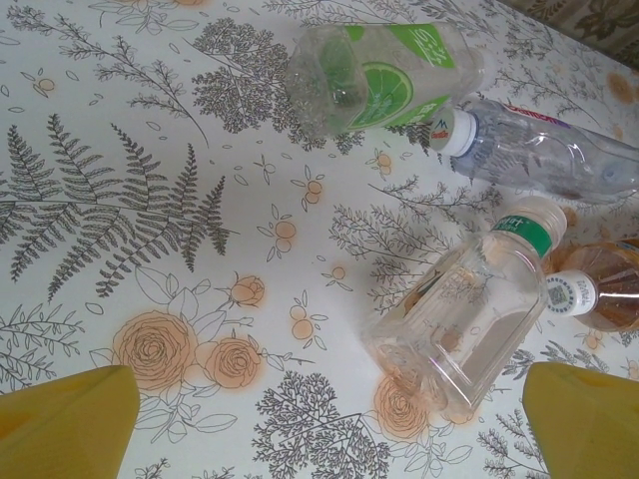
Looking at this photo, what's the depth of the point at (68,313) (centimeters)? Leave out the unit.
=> 18.9
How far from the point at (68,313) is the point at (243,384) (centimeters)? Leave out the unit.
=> 9.4
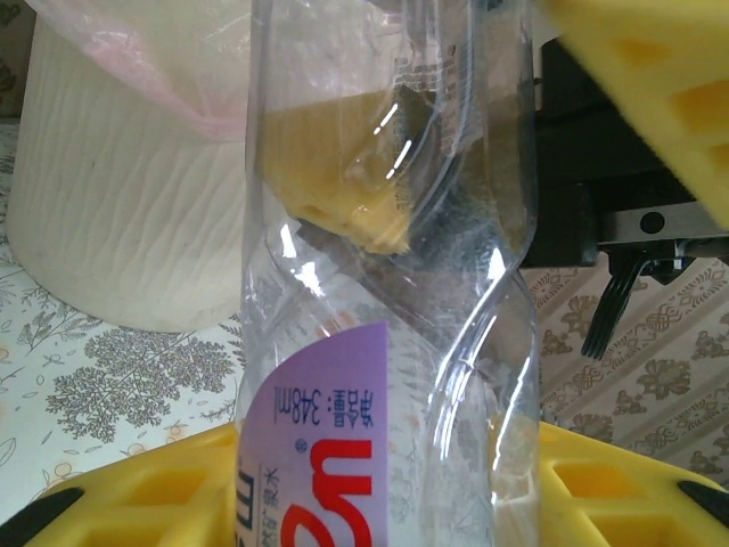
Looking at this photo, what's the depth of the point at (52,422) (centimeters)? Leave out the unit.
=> 27.8
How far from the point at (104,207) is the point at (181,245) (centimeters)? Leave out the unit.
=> 5.4
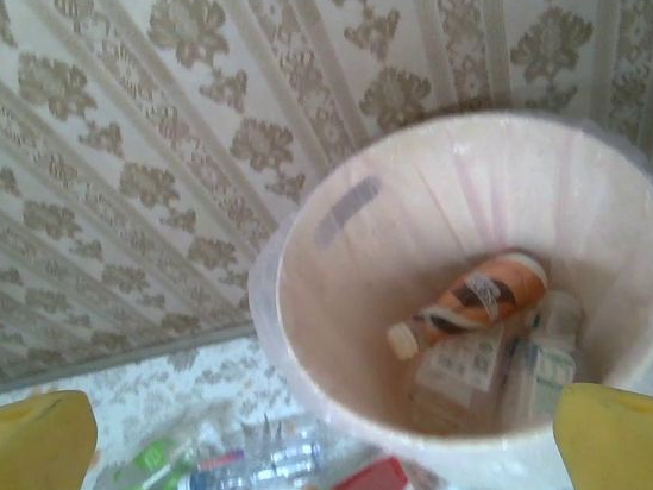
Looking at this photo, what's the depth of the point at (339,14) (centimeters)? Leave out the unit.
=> 37.3
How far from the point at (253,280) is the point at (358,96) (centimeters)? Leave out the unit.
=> 19.9
